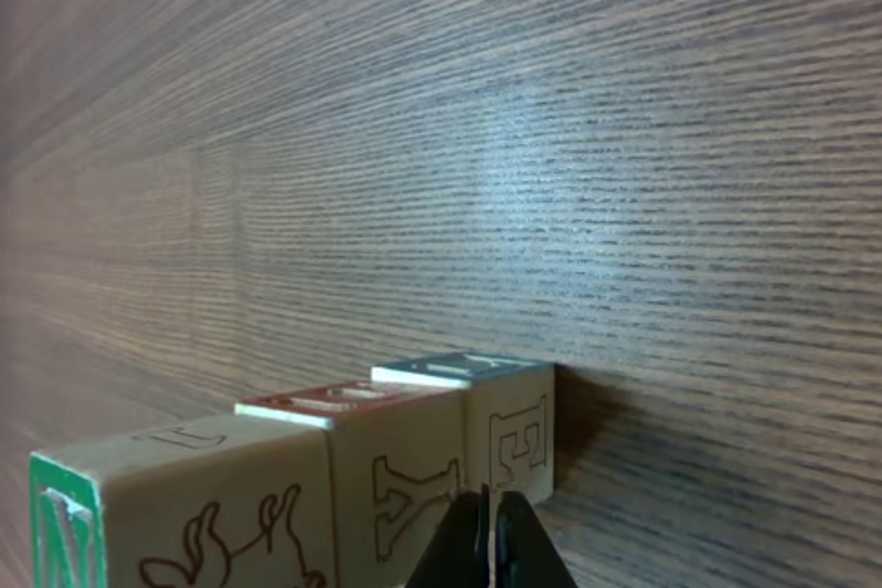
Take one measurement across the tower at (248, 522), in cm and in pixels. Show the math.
Physical size ≈ 9.3 cm
Endpoints: (34, 576), (553, 447)
Size in pixels = √((553 - 34)² + (576 - 447)²) = 535 px
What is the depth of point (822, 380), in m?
0.10
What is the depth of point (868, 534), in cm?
9.8
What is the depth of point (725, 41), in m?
0.11
